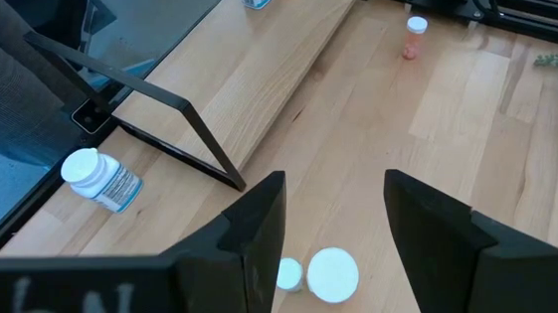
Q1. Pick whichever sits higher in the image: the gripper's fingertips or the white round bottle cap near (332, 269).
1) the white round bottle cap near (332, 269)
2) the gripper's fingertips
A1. 2

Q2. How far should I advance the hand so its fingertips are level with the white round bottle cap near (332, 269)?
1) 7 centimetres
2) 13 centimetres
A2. 2

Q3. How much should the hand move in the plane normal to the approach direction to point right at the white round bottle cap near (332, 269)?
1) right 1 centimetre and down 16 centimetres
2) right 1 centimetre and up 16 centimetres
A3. 1

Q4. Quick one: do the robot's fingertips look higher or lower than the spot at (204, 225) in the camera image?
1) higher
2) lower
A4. 1

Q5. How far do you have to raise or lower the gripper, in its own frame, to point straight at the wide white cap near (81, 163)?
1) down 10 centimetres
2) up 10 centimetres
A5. 1

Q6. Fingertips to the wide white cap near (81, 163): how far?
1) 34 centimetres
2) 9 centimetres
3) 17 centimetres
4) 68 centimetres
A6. 1

